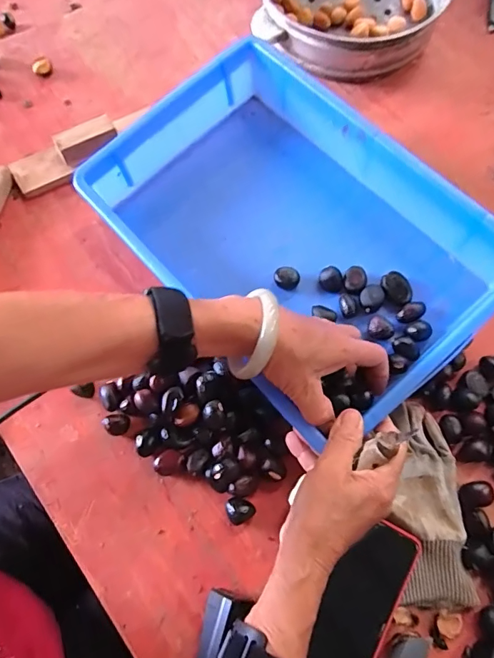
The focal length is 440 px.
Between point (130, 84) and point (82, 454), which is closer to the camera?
point (82, 454)

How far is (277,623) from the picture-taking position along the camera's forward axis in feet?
0.880

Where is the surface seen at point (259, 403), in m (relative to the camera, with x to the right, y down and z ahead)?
(0.010, 0.071, 0.400)

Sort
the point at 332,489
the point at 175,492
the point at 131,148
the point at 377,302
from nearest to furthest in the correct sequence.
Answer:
the point at 332,489 < the point at 175,492 < the point at 377,302 < the point at 131,148

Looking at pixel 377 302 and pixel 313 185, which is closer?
pixel 377 302

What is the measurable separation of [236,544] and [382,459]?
0.146 meters

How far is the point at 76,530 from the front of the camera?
1.166ft

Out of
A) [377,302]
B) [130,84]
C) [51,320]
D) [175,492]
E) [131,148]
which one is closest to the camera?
[51,320]

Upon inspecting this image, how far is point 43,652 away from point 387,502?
1.012 ft

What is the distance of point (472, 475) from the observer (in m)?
0.400

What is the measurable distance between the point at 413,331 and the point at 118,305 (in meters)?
0.271

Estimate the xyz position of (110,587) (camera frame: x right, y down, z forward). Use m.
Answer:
(-0.112, 0.213, 0.338)

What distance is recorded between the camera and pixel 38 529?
427mm

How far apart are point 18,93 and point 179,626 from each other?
0.645 m

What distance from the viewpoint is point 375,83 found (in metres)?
0.621

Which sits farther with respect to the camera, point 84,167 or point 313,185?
point 313,185

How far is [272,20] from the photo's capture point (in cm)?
60.6

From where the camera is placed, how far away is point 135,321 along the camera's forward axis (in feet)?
0.912

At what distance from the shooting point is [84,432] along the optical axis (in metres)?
0.395

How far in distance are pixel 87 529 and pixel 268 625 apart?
0.174 meters

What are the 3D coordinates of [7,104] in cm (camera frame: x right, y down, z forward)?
(-30.6, -27.9, 58.8)

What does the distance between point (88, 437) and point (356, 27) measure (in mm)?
632

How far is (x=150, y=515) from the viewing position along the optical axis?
0.367 metres
